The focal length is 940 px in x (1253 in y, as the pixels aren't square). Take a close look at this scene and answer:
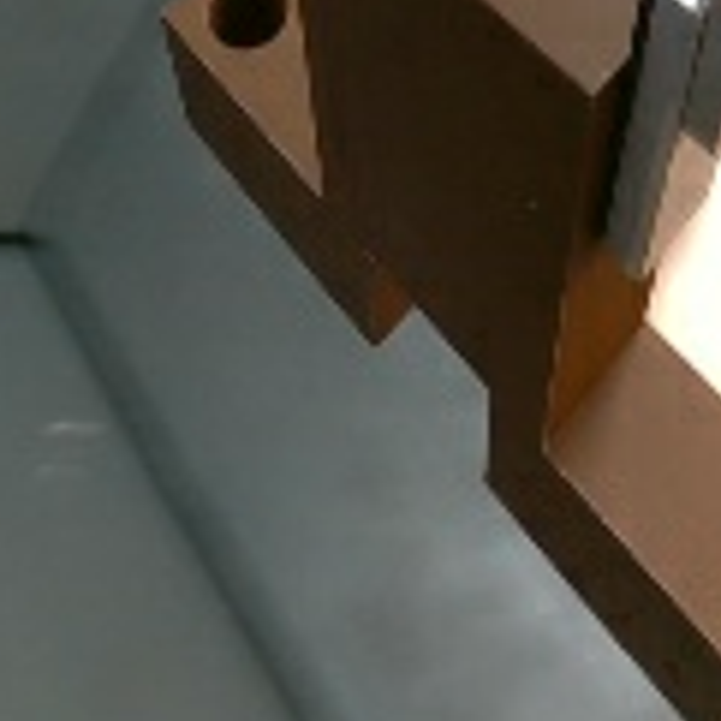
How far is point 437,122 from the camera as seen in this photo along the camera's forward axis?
14.2 cm

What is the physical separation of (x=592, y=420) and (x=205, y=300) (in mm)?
400

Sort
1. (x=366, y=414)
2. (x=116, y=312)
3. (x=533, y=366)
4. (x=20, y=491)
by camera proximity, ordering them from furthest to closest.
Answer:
1. (x=116, y=312)
2. (x=366, y=414)
3. (x=20, y=491)
4. (x=533, y=366)

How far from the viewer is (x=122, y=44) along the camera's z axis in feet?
2.020

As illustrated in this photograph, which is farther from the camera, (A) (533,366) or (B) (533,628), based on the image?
(B) (533,628)

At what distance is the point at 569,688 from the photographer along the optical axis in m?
0.450

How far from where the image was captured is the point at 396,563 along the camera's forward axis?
1.581ft

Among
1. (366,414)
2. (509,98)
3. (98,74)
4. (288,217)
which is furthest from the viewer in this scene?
(98,74)

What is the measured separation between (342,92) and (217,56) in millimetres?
67

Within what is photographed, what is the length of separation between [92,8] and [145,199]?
10.2 centimetres

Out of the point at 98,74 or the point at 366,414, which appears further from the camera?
the point at 98,74

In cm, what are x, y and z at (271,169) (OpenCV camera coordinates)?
(-2.1, -3.3, 21.7)

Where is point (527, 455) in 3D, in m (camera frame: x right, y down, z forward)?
(0.032, 0.013, 0.178)

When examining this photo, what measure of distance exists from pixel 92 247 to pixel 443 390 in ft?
0.739

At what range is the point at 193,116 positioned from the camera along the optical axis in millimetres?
242

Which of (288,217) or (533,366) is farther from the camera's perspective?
(288,217)

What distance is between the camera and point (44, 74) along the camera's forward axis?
0.569 metres

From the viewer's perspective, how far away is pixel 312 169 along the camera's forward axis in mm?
204

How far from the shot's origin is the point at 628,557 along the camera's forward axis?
0.166 meters

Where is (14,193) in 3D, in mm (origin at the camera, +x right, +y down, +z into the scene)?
(-202, -74, 557)

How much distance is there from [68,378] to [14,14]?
0.558ft

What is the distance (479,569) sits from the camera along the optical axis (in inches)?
18.75
